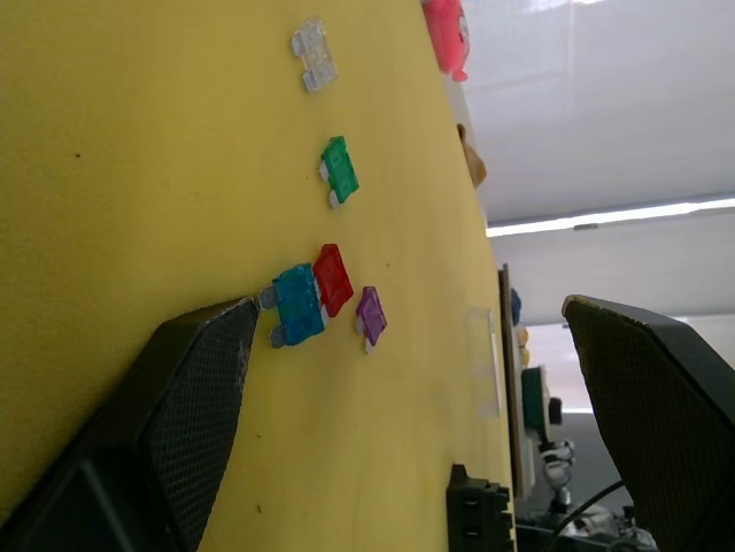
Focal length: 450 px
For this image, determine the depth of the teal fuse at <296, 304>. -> 115 mm.
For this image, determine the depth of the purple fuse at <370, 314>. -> 165 mm.
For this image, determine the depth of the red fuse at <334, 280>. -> 140 mm.
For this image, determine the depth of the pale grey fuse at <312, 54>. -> 146 mm.
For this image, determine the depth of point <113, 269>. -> 68 mm.
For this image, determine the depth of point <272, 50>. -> 128 mm.
